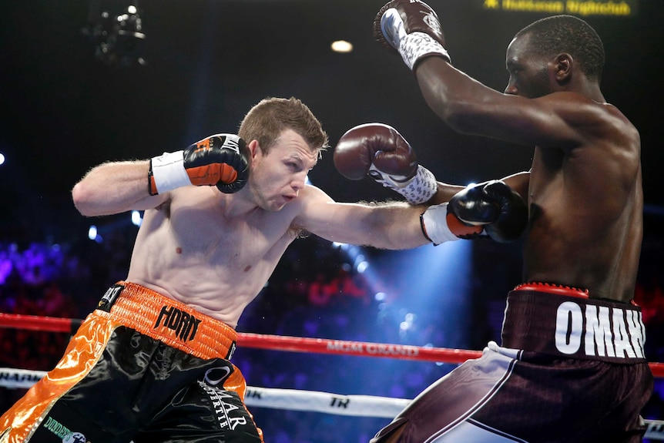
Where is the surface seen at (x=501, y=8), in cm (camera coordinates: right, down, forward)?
(138, -174, 524)

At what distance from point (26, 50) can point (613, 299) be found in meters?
7.05

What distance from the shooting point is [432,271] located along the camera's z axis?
27.2ft

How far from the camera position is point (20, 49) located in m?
6.93

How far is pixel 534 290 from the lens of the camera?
1.53 meters

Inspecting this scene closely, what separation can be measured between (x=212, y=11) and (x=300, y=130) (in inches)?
197

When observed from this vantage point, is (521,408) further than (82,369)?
No

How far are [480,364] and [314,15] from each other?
18.4 feet

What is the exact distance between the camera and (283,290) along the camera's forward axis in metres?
6.71

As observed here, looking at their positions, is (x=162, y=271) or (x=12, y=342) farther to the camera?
(x=12, y=342)

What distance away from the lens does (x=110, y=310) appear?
190 cm

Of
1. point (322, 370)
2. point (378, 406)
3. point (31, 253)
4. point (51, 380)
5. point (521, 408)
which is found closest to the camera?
point (521, 408)

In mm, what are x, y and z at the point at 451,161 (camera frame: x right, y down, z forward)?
(1466, -735, 7832)

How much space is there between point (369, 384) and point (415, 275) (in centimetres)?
259

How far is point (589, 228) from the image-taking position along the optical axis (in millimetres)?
1490

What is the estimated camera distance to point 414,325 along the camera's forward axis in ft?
24.6

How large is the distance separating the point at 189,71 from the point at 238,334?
5495mm

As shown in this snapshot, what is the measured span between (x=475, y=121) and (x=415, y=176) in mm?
469

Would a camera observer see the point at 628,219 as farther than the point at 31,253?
No

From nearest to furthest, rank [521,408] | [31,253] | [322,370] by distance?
[521,408]
[322,370]
[31,253]

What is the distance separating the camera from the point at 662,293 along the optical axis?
7230mm

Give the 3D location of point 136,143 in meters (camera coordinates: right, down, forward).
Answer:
(-2.39, -0.95, 7.84)

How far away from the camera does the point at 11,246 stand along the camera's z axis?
24.0ft
